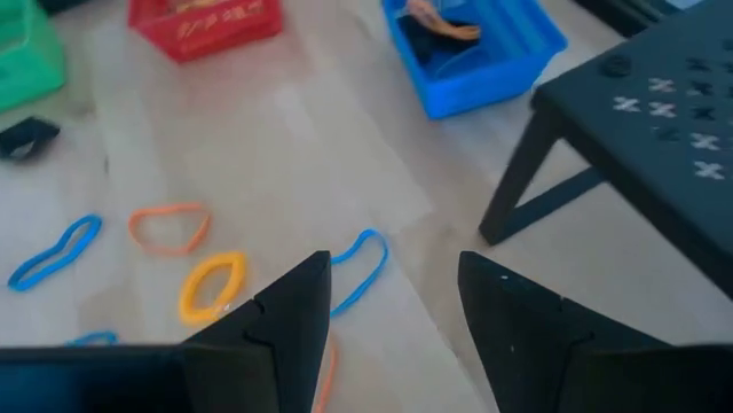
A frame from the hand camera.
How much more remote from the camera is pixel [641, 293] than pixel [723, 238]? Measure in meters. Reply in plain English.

Roughly 0.137 m farther from the camera.

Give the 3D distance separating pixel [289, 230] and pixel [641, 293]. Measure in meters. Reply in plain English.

That's roughly 0.250 m.

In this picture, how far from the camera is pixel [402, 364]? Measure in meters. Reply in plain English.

The depth is 0.240 m.

